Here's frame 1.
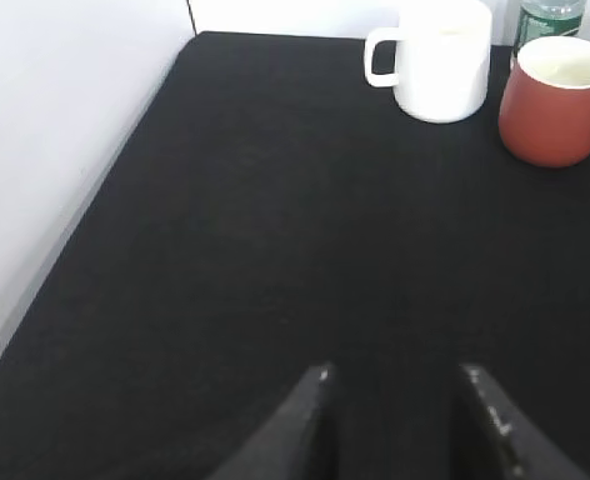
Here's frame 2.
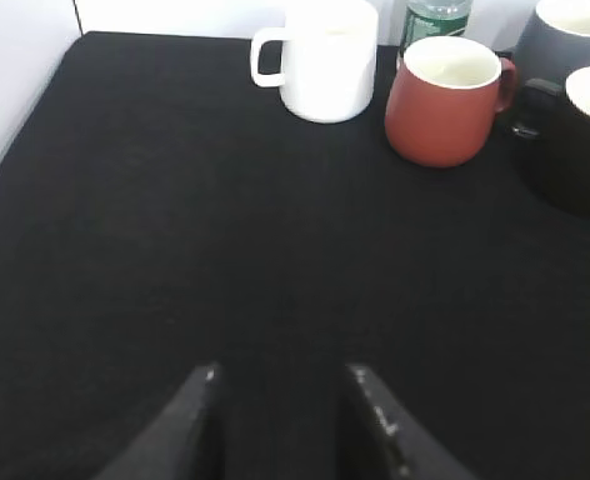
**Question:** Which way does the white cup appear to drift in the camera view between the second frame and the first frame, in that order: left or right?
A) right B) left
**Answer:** A

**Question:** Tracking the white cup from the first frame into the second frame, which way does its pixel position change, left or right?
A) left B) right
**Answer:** A

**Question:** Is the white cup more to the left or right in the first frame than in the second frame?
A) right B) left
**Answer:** A

